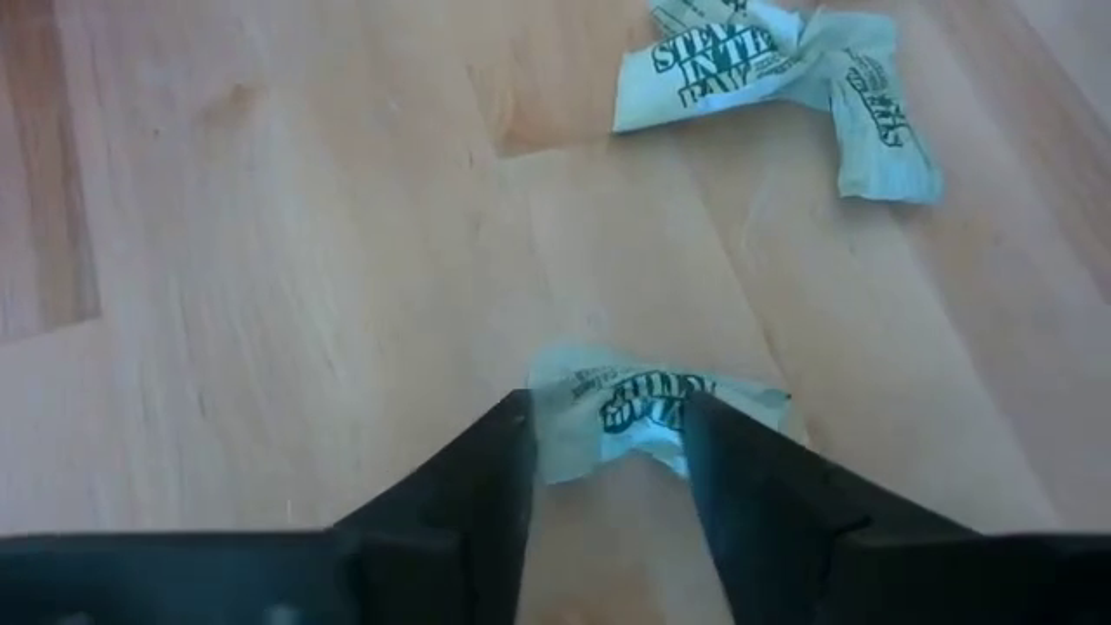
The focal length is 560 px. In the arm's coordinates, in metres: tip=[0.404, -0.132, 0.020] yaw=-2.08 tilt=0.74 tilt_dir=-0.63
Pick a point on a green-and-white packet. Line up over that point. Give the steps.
Green-and-white packet: at (608, 398)
Spot straight below the gripper: (612, 416)
Error right in the picture ≈ -0.002 m
Error up in the picture ≈ 0.002 m
Picture right, in the arm's axes = (cos(yaw), sin(yaw)) = (cos(-2.08), sin(-2.08)) = (-0.487, -0.873)
Picture up, in the arm's axes = (-sin(yaw), cos(yaw)) = (0.873, -0.487)
Move = error right * picture right + error up * picture up = -0.002 * (-0.487, -0.873) + 0.002 * (0.873, -0.487) = (0.003, 0.001) m
Target = tip + move = (0.404, -0.132) + (0.003, 0.001) = (0.407, -0.131) m
Length of the move = sqrt(0.003^2 + 0.001^2) = 0.003 m
Lined up to begin with (within 0.02 m)? 0.003 < 0.02, so yes
